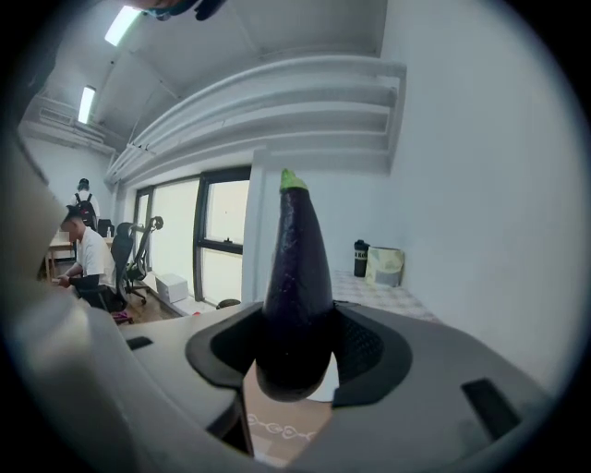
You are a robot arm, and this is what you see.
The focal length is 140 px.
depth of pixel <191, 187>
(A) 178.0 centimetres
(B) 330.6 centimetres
A
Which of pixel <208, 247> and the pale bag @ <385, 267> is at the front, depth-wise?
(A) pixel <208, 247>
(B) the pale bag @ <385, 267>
B
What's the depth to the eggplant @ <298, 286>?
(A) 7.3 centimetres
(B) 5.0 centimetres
A
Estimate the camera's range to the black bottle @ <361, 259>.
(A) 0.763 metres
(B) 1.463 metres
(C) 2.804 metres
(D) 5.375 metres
A
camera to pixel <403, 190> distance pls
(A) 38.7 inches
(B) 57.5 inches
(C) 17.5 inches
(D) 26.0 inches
D
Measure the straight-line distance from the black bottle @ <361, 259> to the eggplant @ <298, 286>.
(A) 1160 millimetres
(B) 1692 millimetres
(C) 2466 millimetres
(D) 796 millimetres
D
